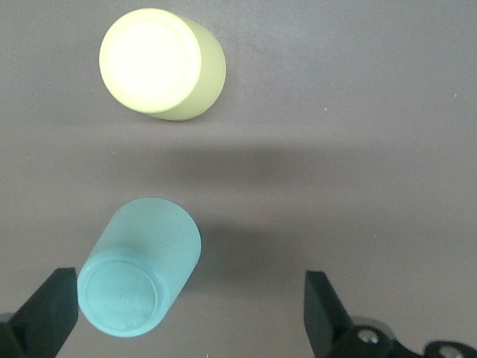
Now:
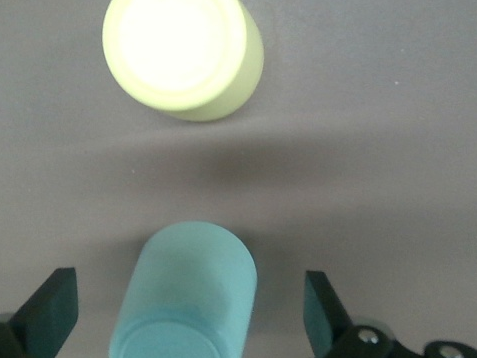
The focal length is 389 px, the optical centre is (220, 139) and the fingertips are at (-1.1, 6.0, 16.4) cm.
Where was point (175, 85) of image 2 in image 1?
[147, 95]
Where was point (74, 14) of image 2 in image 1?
[81, 23]
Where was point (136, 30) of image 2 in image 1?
[123, 53]
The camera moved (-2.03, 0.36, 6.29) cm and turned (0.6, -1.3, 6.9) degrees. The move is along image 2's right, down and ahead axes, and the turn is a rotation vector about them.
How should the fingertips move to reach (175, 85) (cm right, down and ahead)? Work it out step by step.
In image 1: (147, 95)
Lens distortion: small
Without the rotation = (147, 95) rotated by (-0.6, 1.3, -6.9) degrees = (152, 108)
Disparity in x = 152 - 175 = -23 px
Pixels from centre = 152 - 220 = -68 px
Depth = (focal length * move right - pixels from centre * move ahead) / disparity = (389 * (-2.03) - (-68) * 6.29) / (-23) = (-789.67 - (-427.72)) / (-23) = -361.95 / (-23) = 15.7 cm
Right of the camera = (x - centre x) * depth / focal length = (175 - 220) * 15.7 / 389 = -1.8 cm
Down from the camera = (y - centre y) * depth / focal length = (85 - 139) * 15.7 / 389 = -2.2 cm
Offset = (right, down, depth) - fingertips = (-1.8, -2.2, 15.7) - (-1.1, 6.0, 16.4) = (-0.7, -8.2, -0.7) cm
Is that point where the fingertips would close? no
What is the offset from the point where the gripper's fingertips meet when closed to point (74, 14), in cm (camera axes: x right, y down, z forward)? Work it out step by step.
In image 1: (81, 23)
Lens distortion: small
Without the rotation = (81, 23) rotated by (-0.6, 1.3, -6.9) degrees = (79, 45)
Disparity in y = 45 - 14 = 31 px
Pixels from centre = 45 - 139 = -94 px
Depth = (focal length * move down - pixels from centre * move ahead) / disparity = (389 * 0.36 - (-94) * 6.29) / 31 = (140.04 - (-591.26)) / 31 = 731.3 / 31 = 23.6 cm
Right of the camera = (x - centre x) * depth / focal length = (74 - 220) * 23.6 / 389 = -8.9 cm
Down from the camera = (y - centre y) * depth / focal length = (14 - 139) * 23.6 / 389 = -7.6 cm
Offset = (right, down, depth) - fingertips = (-8.9, -7.6, 23.6) - (-1.1, 6.0, 16.4) = (-7.8, -13.6, 7.2) cm
Is that point where the fingertips would close? no
